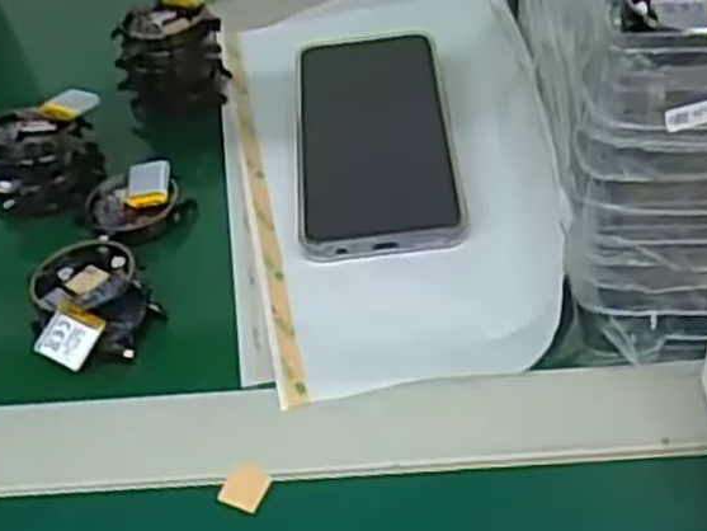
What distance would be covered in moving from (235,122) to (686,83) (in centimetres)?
28.2

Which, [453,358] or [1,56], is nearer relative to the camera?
[453,358]

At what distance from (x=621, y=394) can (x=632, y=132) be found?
4.19 inches

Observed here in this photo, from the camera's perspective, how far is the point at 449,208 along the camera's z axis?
1.450 feet

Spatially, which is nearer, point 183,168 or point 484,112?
point 484,112

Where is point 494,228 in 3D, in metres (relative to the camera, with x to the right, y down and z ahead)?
(0.063, -0.017, 0.429)

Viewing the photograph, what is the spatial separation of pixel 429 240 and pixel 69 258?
0.527 feet

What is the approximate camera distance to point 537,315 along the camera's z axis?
1.278ft

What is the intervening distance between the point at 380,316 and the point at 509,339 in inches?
2.20

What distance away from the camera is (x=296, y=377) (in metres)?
0.37

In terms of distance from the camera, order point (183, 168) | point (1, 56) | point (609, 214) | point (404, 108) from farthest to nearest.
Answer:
point (1, 56)
point (183, 168)
point (404, 108)
point (609, 214)

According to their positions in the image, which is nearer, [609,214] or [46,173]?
[609,214]

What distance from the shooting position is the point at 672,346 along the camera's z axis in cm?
35.4

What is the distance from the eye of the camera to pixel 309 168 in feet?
1.55

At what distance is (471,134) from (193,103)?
0.16m

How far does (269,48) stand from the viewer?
1.839 feet

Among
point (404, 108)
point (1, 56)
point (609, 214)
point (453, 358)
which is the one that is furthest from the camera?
point (1, 56)

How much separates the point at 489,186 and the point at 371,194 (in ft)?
0.18

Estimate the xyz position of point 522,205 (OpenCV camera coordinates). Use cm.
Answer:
(7.7, -2.7, 43.2)

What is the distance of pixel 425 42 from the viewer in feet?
1.75

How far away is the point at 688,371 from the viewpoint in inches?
13.69

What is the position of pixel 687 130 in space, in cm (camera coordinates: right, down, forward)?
(10.4, -4.2, 29.3)

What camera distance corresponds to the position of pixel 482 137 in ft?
1.54
